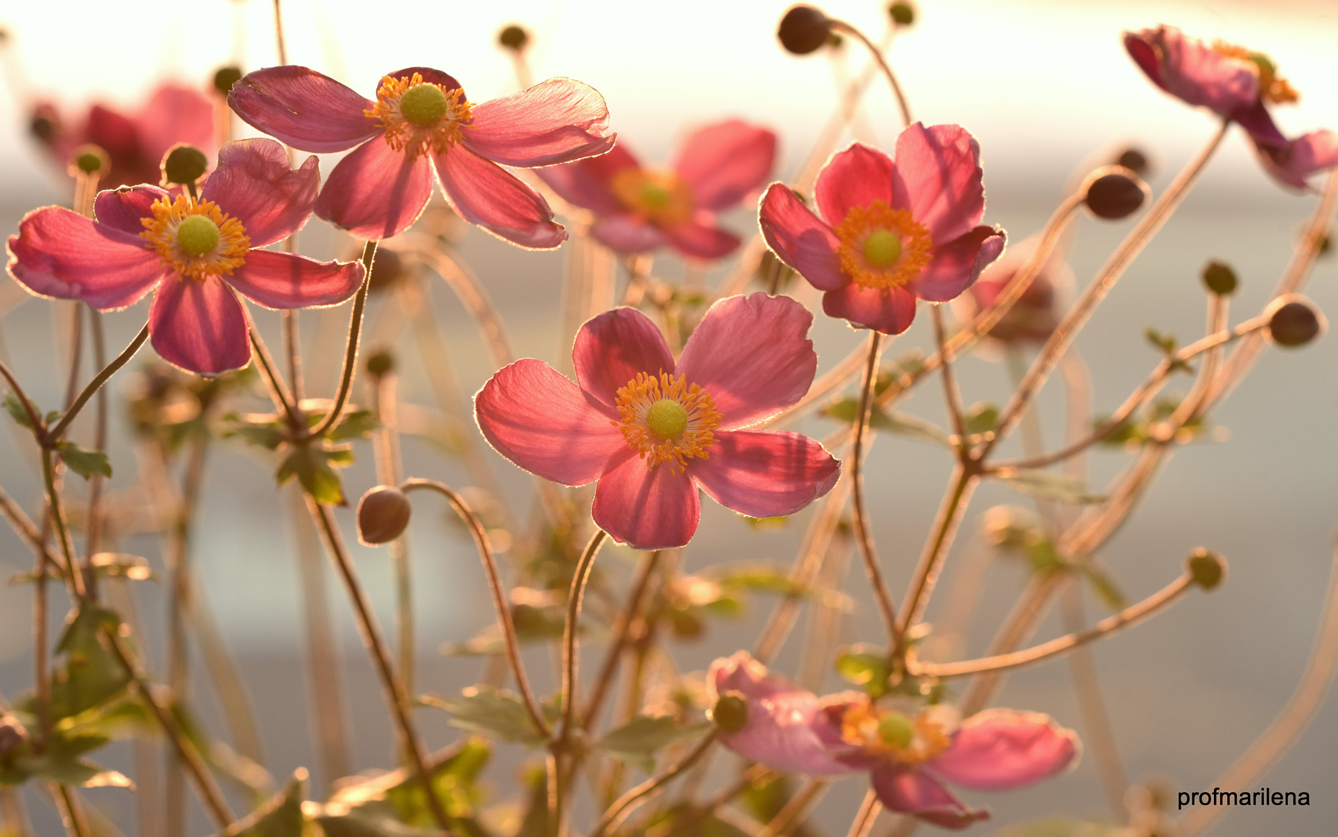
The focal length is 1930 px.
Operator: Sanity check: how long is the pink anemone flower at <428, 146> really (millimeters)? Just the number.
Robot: 61
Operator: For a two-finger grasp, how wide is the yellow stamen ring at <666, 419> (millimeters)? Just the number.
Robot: 17
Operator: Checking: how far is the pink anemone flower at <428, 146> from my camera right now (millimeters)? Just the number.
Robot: 318
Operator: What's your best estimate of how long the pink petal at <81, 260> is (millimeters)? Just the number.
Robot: 24
